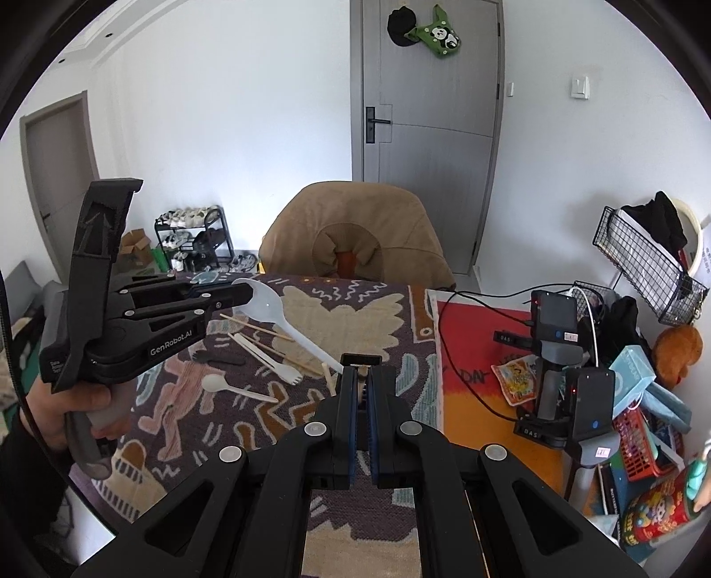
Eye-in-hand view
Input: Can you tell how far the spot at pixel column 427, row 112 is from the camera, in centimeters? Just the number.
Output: 123.7
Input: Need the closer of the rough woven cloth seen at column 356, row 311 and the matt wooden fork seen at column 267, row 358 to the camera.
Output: matt wooden fork
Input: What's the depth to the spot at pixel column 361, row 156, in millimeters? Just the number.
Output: 1473
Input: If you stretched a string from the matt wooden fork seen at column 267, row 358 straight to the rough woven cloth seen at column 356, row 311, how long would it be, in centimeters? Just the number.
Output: 19.5
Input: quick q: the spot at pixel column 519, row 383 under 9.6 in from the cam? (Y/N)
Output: N
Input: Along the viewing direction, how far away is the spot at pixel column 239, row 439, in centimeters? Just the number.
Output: 33.4
